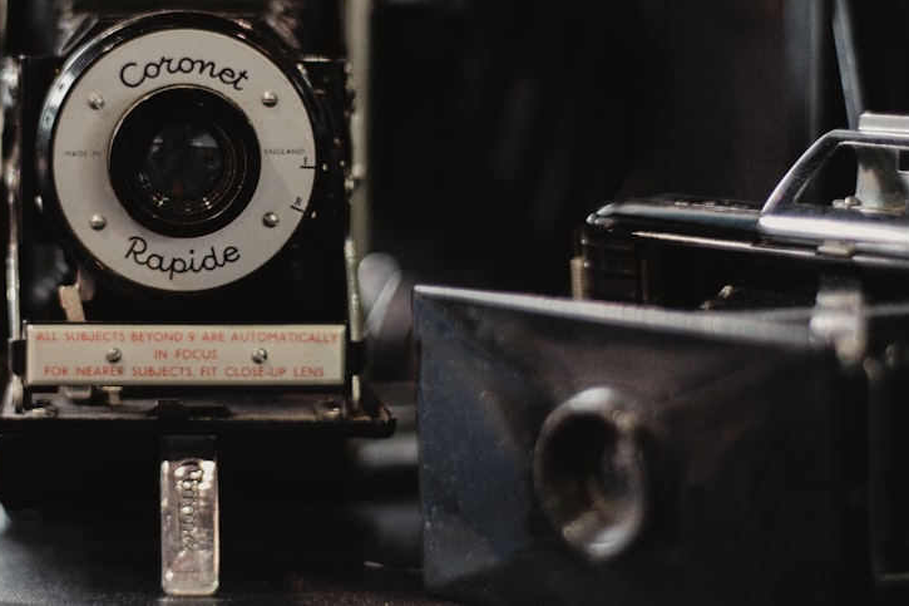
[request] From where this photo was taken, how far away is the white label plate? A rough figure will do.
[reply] About 44 cm
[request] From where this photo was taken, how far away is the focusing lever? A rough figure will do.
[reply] About 43 cm
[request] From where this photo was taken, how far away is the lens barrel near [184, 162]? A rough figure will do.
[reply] About 45 cm
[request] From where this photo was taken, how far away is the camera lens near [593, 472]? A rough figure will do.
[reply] About 40 cm
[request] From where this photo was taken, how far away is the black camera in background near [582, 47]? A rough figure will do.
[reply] About 62 cm
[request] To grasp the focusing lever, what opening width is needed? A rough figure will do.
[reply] About 1 cm
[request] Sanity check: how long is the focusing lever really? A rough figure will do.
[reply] About 3 cm
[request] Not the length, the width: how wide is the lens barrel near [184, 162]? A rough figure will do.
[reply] About 3 cm
